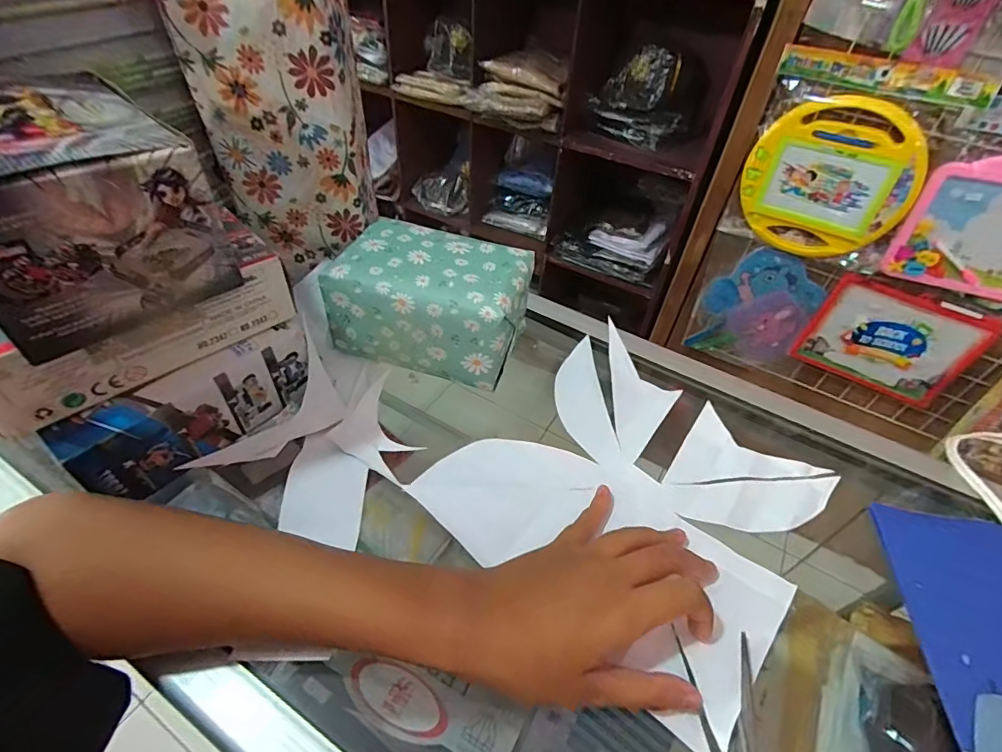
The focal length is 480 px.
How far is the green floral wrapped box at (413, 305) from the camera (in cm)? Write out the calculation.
Edge pixels: (318, 276), (523, 324)
Physical span: about 16.7 cm
Span in pixels = sqrt((523 - 318)^2 + (324 - 276)^2) = 211 px
Distance from the camera = focal length * physical span / span in pixels = 480 * 16.7 / 211 = 38.0 cm
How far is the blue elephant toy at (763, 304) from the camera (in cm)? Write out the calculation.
Edge pixels: (780, 252), (742, 361)
Physical span: about 27.2 cm
Span in pixels = sqrt((780 - 742)^2 + (361 - 252)^2) = 115 px
Distance from the camera = focal length * physical span / span in pixels = 480 * 27.2 / 115 = 113.5 cm
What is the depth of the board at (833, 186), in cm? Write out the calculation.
Edge pixels: (740, 176), (927, 176)
Physical span: about 35.1 cm
Span in pixels = 927 - 740 = 187 px
Distance from the camera = focal length * physical span / span in pixels = 480 * 35.1 / 187 = 90.1 cm
